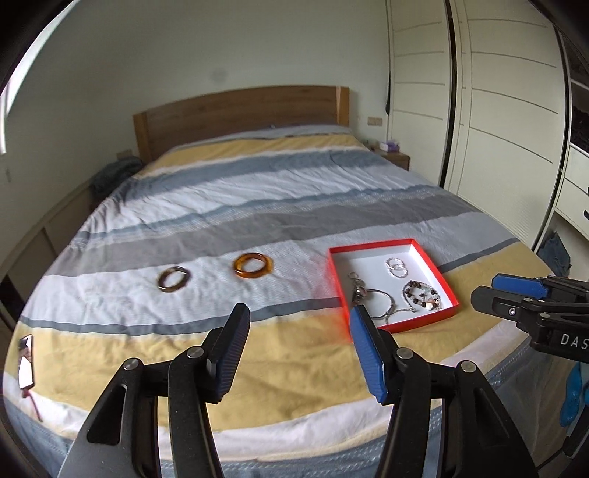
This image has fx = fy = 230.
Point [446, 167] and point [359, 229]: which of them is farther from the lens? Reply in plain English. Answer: Farther: point [446, 167]
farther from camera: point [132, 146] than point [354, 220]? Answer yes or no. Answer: yes
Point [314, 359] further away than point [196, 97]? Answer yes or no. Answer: no
